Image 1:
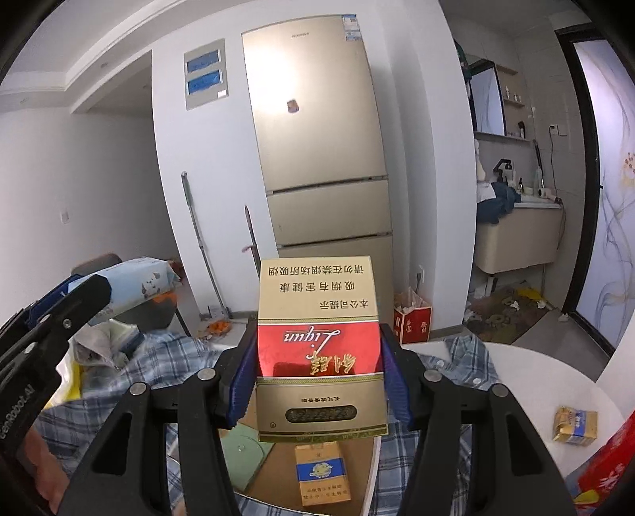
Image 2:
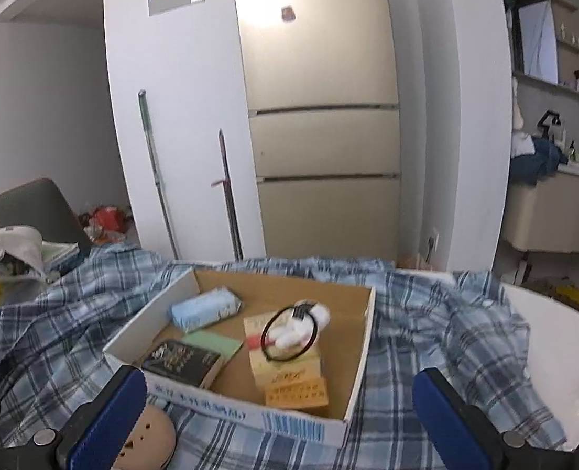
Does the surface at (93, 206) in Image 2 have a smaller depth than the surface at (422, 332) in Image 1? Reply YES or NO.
NO
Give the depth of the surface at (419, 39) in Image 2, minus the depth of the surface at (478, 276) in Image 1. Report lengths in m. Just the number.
-0.27
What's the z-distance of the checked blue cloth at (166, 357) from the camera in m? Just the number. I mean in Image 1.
0.40
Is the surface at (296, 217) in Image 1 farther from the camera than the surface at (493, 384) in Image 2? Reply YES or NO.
YES
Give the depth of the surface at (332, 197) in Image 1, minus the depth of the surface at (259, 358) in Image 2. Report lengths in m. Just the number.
0.74
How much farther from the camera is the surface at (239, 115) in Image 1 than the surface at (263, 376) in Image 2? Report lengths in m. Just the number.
1.05
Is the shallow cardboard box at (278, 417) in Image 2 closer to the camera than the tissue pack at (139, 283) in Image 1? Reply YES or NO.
NO
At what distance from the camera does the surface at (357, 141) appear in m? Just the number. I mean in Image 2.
1.06
